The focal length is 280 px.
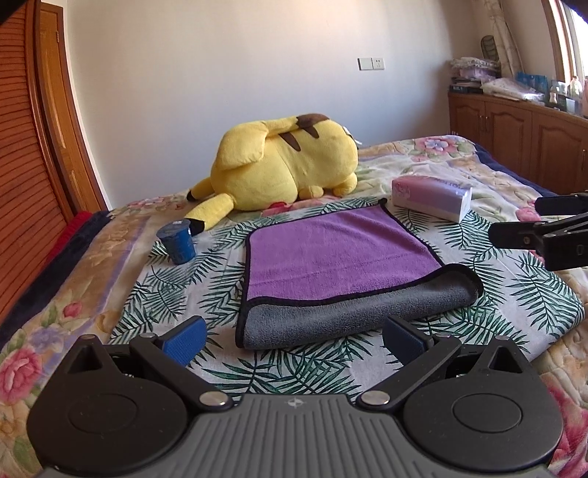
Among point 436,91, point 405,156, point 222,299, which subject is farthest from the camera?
point 436,91

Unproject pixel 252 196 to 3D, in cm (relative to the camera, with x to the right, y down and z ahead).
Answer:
(-10.6, -13.8, 63.4)

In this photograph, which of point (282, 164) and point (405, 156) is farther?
point (405, 156)

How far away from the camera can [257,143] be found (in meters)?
0.606

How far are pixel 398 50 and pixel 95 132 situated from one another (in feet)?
6.775

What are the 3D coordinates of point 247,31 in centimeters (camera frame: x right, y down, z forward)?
(-29.2, -130.4, 117.8)

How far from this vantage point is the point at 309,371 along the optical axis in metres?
0.258

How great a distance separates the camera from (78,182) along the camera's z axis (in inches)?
49.17

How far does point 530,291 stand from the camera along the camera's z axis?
0.893 ft

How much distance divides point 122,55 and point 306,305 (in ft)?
6.130

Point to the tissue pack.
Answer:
(432, 197)

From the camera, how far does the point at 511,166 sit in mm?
1125

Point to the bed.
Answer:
[544,302]

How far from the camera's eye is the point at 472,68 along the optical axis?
1149 millimetres

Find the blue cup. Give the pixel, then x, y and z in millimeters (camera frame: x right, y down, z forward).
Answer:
[176,243], at (-215, -20, 456)

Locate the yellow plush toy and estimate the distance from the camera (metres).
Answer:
(283, 166), 0.643 metres

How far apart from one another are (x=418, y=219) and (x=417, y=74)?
156.4cm

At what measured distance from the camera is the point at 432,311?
0.920 feet

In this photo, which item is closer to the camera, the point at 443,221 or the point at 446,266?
the point at 446,266

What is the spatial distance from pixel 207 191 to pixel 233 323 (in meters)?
0.562

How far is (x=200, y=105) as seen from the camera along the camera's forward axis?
139.0cm
